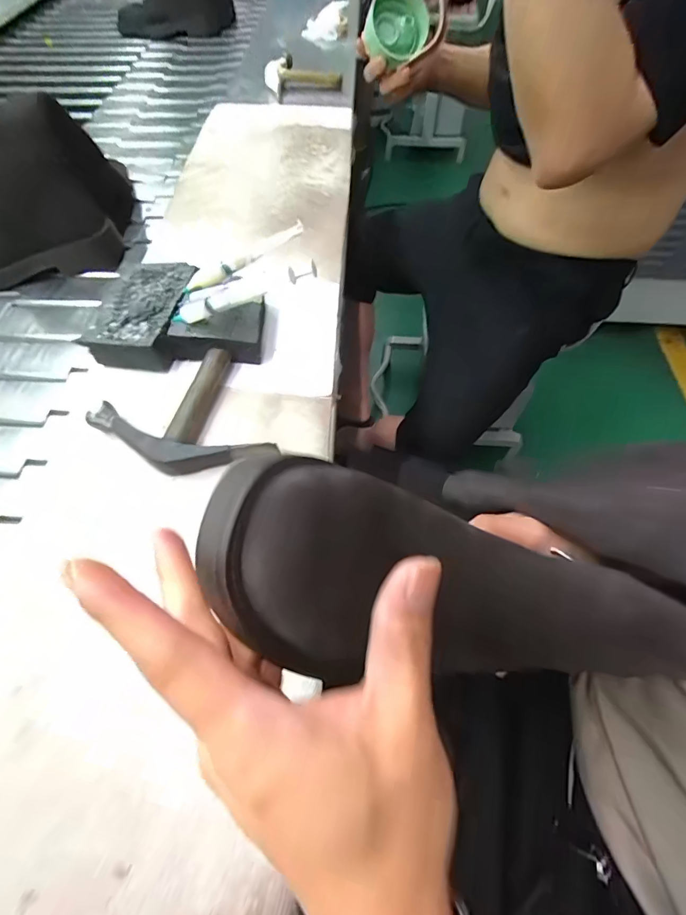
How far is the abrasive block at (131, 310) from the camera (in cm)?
42.2
